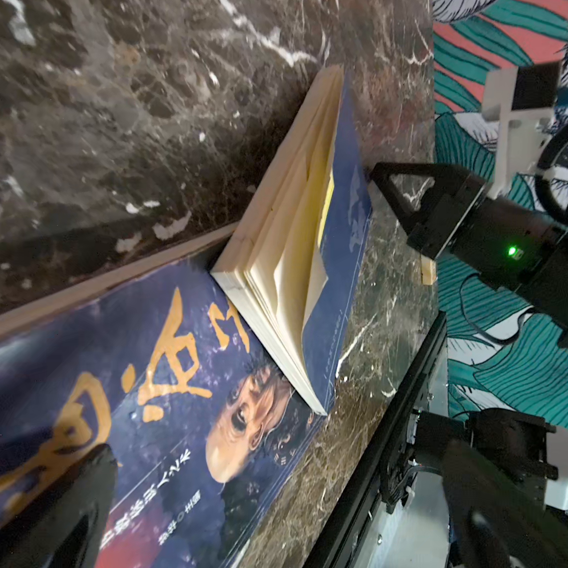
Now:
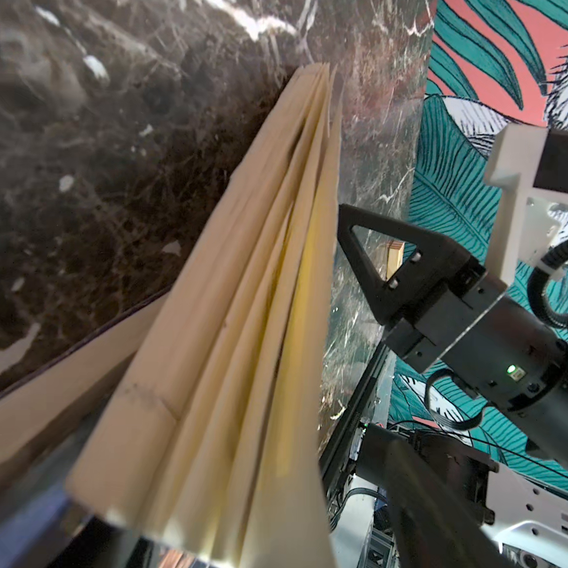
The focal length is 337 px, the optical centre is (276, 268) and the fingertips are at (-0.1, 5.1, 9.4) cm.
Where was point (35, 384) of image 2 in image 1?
[191, 242]
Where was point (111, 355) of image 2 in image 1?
[223, 234]
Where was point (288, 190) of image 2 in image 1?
[321, 147]
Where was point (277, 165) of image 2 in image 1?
[313, 133]
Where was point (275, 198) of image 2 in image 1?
[310, 150]
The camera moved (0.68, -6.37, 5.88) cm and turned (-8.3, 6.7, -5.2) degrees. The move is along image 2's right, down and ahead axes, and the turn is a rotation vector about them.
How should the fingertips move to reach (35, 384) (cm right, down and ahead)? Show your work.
Match in image 1: (191, 242)
Lens distortion: small
Without the rotation = (191, 242) rotated by (8.3, -6.7, 5.2) degrees = (150, 180)
Disparity in y = 180 − 384 = -204 px
Pixels from centre = 180 − 268 = -88 px
Depth = (focal length × move down − pixels from centre × move ahead) / disparity = (337 × (-6.37) − (-88) × 5.88) / (-204) = (-2146.69 − (-517.44)) / (-204) = -1629.25 / (-204) = 8.0 cm
Right of the camera ≈ -5.7 cm
Down from the camera ≈ 2.6 cm
Offset = (right, down, depth) − fingertips = (-5.7, 2.6, 8.0) − (-0.1, 5.1, 9.4) = (-5.6, -2.5, -1.4) cm
Would the fingertips close on that exact spot? no
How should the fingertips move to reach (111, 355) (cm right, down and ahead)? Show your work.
Match in image 1: (223, 234)
Lens distortion: small
Without the rotation = (223, 234) rotated by (8.3, -6.7, 5.2) degrees = (185, 175)
Disparity in y = 175 − 355 = -180 px
Pixels from centre = 175 − 268 = -93 px
Depth = (focal length × move down − pixels from centre × move ahead) / disparity = (337 × (-6.37) − (-93) × 5.88) / (-180) = (-2146.69 − (-546.84)) / (-180) = -1599.85 / (-180) = 8.9 cm
Right of the camera = (x − centre x) × depth / focal length = (111 − 276) × 8.9 / 337 = -4.4 cm
Down from the camera = (y − centre y) × depth / focal length = (355 − 268) × 8.9 / 337 = 2.3 cm
Offset = (right, down, depth) − fingertips = (-4.4, 2.3, 8.9) − (-0.1, 5.1, 9.4) = (-4.3, -2.8, -0.5) cm
Would the fingertips close on that exact spot? no
